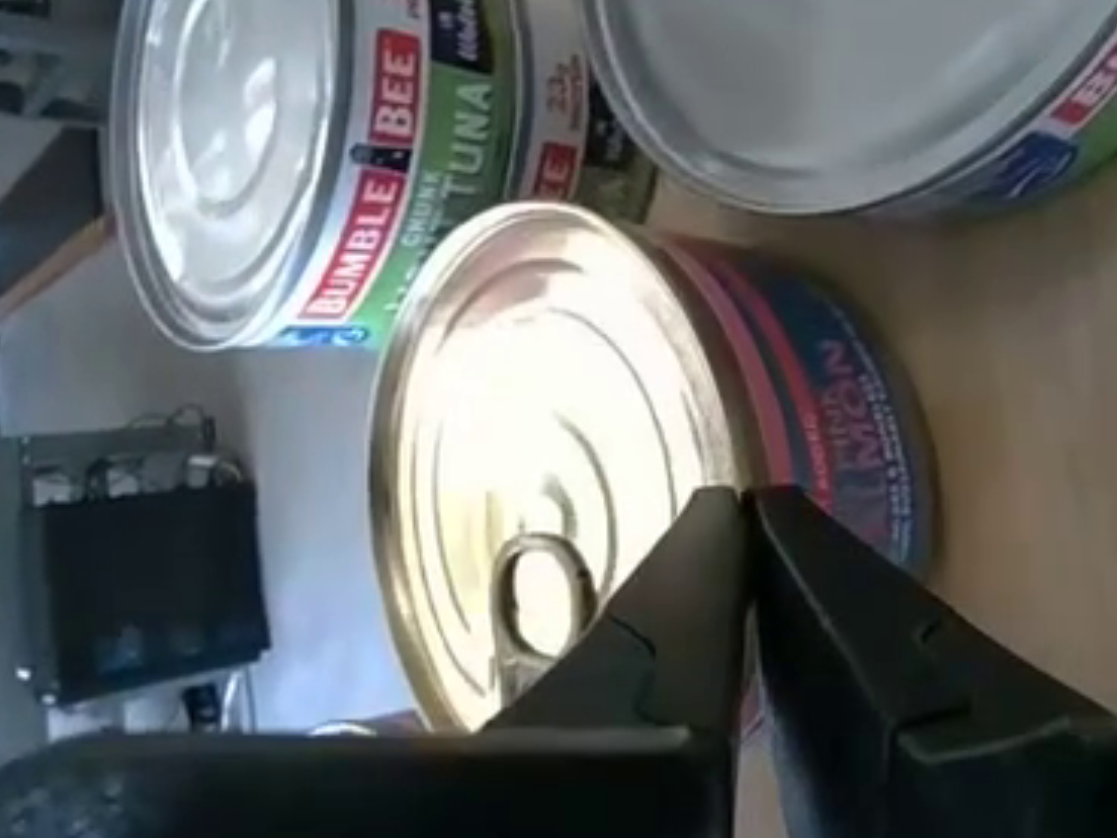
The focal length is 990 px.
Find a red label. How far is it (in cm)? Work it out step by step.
Position in the image: (396, 59)
Opposite edges: (391, 144), (402, 32)
Size in the image = sqrt((402 - 391)^2 + (144 - 32)^2) = 113 px
Actual size: about 1.6 cm
Depth = focal length * actual size / size in the image = 990 * 1.6 / 113 = 14.0 cm
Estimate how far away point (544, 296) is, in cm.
13.6
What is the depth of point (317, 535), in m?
2.32
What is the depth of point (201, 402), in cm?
277.3
